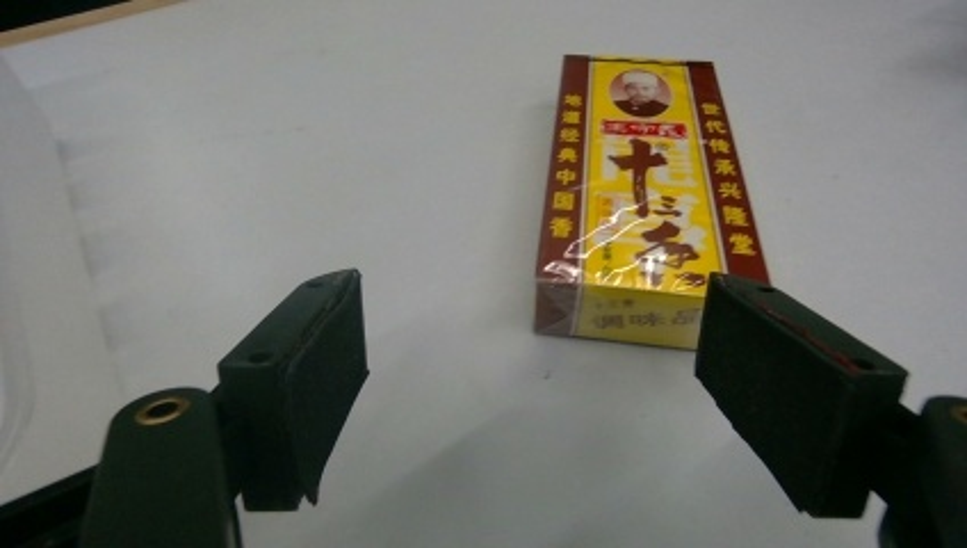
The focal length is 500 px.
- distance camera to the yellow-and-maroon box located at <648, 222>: 13.5 cm.
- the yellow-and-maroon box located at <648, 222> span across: 5.6 cm.
